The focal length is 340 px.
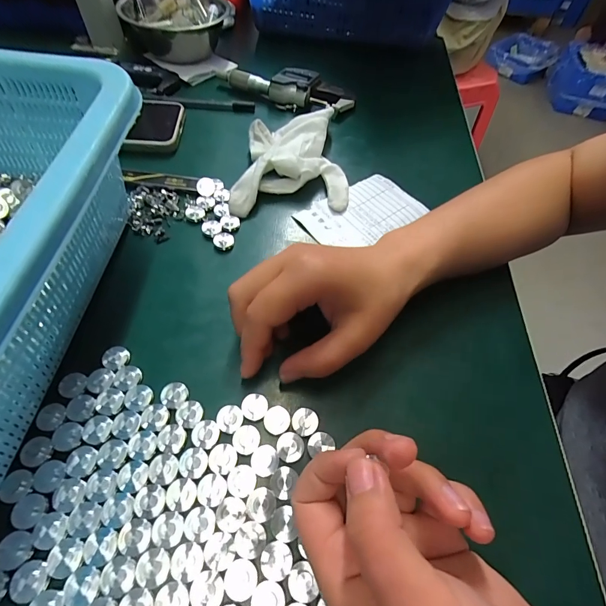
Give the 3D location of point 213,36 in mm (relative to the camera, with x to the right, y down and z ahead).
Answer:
(-113, -337, 433)

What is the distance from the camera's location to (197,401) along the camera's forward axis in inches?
8.02

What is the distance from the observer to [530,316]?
642 mm

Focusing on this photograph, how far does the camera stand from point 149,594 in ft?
0.508

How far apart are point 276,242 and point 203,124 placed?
188 millimetres

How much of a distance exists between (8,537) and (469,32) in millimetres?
1516

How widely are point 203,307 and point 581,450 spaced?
294mm

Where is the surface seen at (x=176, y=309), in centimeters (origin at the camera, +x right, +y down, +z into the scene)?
(-8.9, 0.4, 24.1)

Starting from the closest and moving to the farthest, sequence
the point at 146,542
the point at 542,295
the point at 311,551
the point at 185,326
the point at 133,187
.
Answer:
the point at 311,551
the point at 146,542
the point at 185,326
the point at 133,187
the point at 542,295

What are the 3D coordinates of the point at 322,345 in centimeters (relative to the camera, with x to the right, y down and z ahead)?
(1.1, 2.5, 19.8)

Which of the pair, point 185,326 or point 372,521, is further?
point 185,326

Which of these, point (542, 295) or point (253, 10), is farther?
point (542, 295)

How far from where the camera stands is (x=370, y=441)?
15.0cm

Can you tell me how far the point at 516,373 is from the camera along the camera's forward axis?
0.223m

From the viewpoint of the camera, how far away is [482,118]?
4.370ft

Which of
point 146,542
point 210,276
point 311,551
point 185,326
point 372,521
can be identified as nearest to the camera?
point 372,521

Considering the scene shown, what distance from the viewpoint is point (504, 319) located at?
24.0 centimetres

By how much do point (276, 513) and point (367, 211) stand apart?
238 millimetres

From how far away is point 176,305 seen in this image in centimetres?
24.3

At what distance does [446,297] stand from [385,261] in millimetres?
73

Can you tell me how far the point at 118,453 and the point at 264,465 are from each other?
0.080m

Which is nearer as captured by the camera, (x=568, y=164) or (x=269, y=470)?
(x=269, y=470)

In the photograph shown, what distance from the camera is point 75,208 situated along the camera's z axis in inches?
7.94
